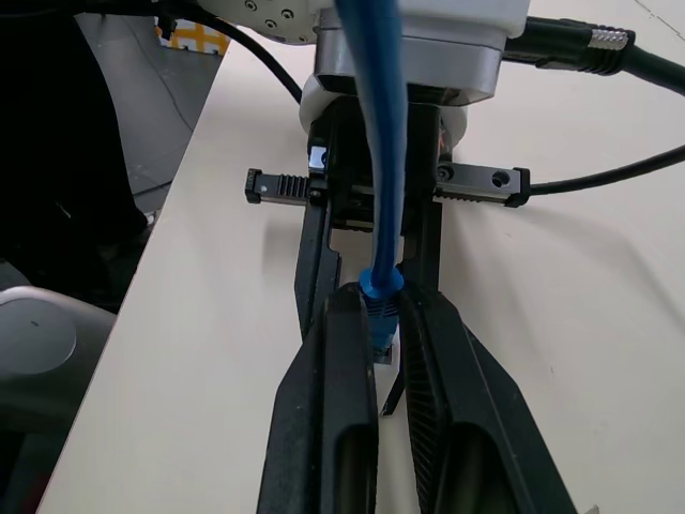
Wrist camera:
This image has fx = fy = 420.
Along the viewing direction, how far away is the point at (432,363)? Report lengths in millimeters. 69mm
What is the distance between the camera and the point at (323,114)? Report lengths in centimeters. 15cm
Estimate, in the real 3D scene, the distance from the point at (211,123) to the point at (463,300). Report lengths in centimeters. 17cm
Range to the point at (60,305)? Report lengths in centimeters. 31cm
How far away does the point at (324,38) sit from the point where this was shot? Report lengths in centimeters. 9cm
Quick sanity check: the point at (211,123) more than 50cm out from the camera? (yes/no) no
